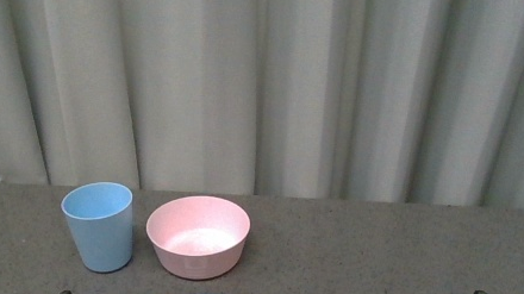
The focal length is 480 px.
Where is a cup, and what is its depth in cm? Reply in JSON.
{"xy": [101, 202], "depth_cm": 57.0}
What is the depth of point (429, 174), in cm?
68.8
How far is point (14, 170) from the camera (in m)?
0.719
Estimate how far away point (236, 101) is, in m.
0.630
